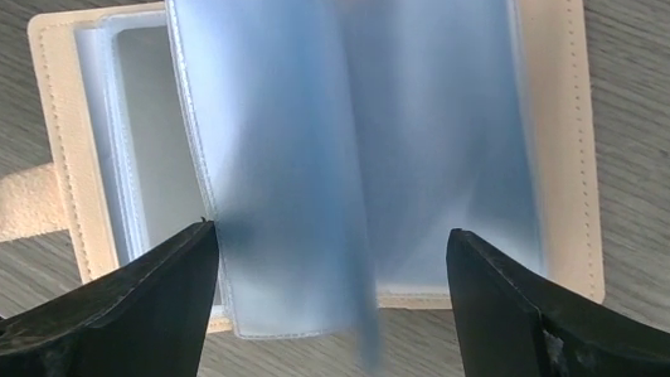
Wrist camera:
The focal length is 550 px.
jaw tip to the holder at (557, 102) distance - 7.5 cm
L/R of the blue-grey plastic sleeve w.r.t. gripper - left
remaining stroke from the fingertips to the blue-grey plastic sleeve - 1.5 cm
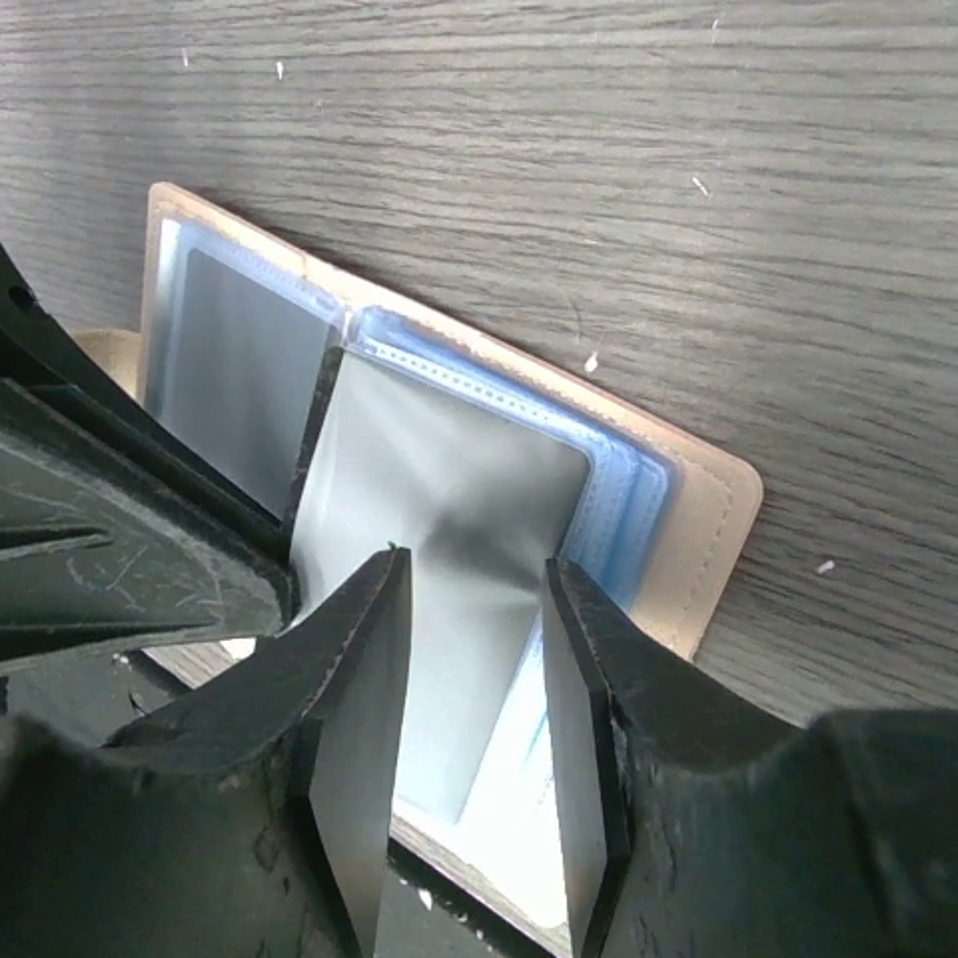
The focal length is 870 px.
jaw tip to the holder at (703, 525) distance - 4.1 cm
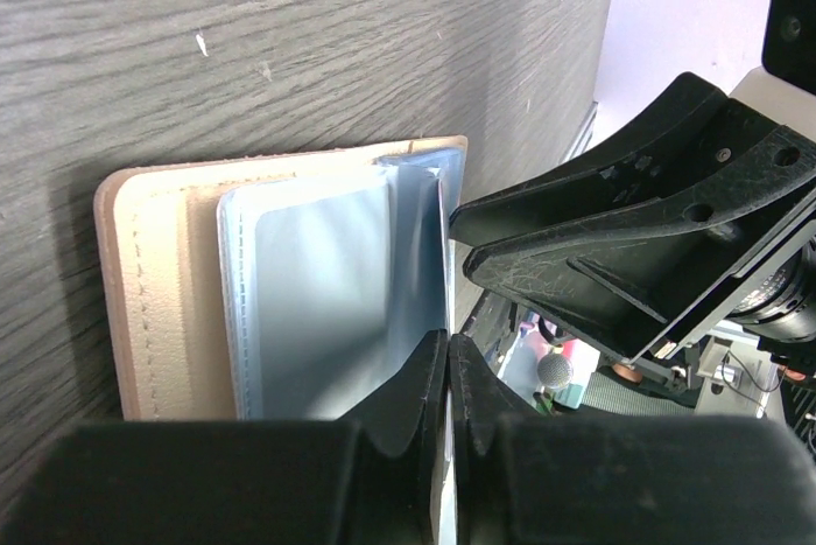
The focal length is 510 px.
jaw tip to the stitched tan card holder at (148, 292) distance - 8.6 cm
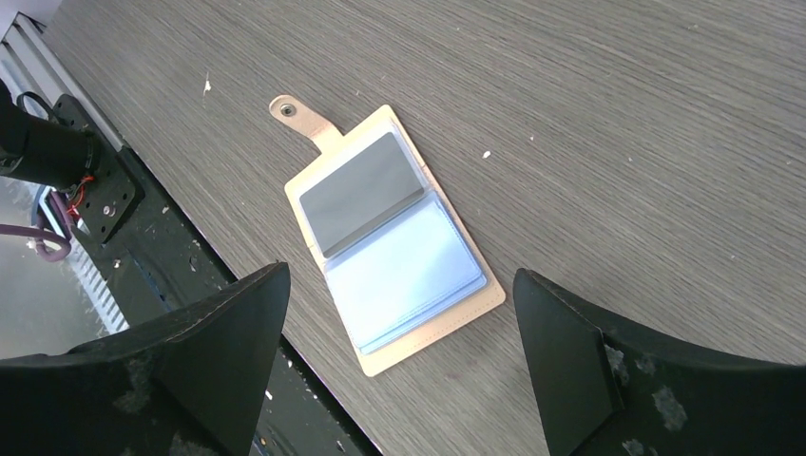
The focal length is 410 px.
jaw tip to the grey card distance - 14.5 cm
